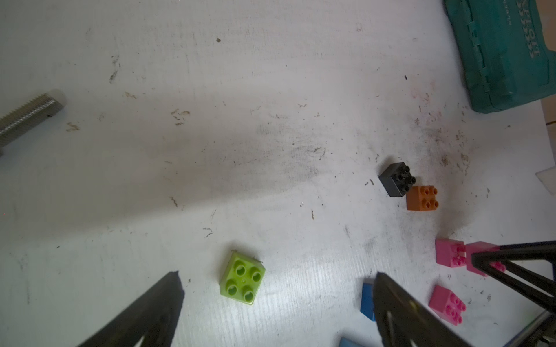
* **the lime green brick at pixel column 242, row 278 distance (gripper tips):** 9.3 cm
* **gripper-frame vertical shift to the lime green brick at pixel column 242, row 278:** down 7.0 cm
